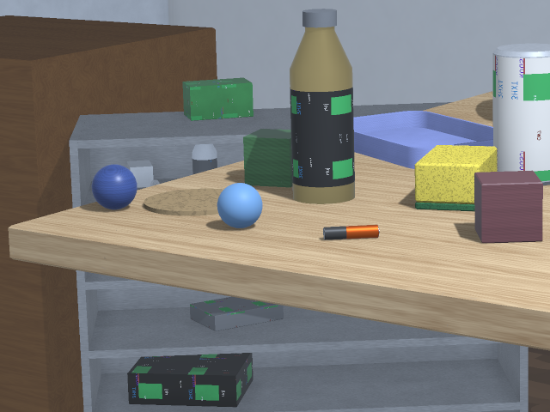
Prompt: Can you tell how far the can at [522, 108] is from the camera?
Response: The camera sees the can at [522, 108] at a depth of 5.3 feet.

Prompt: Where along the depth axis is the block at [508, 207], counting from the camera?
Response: The depth of the block at [508, 207] is 4.7 feet.

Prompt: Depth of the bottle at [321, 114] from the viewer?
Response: The range from the camera to the bottle at [321, 114] is 5.2 feet.

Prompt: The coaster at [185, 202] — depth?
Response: The photo places the coaster at [185, 202] at a depth of 5.3 feet.

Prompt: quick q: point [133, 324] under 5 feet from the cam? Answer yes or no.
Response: no

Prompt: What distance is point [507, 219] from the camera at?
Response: Along the camera's viewing axis, point [507, 219] is 4.7 feet out.

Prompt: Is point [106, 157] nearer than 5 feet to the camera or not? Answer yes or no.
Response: no

